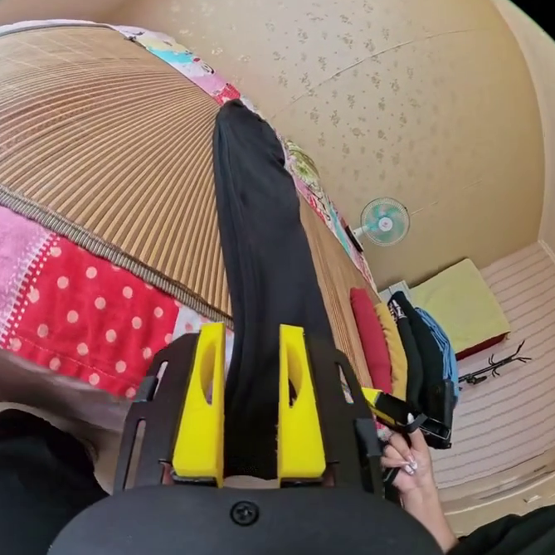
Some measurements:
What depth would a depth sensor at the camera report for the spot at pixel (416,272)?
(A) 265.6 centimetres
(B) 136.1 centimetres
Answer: A
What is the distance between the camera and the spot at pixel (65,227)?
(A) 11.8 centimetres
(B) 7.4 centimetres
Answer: A
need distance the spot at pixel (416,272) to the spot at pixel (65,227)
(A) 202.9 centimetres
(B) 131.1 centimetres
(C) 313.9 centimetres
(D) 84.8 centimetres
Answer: C
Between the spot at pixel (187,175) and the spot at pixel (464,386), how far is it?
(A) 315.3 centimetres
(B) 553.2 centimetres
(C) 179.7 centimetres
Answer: A
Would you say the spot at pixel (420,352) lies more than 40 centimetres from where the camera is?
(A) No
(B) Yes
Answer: B
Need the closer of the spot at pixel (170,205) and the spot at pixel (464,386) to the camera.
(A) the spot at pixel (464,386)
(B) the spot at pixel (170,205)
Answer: B
